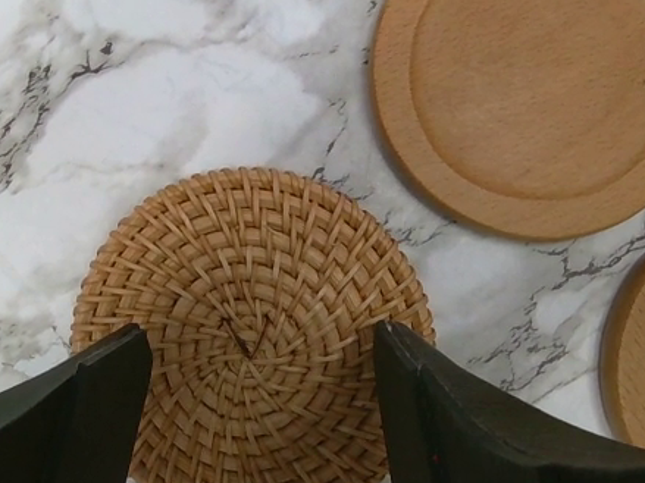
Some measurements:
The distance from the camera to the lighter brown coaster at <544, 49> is 15cm.
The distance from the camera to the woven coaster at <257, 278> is 15cm.
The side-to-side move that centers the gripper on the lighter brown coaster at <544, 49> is 8cm right.
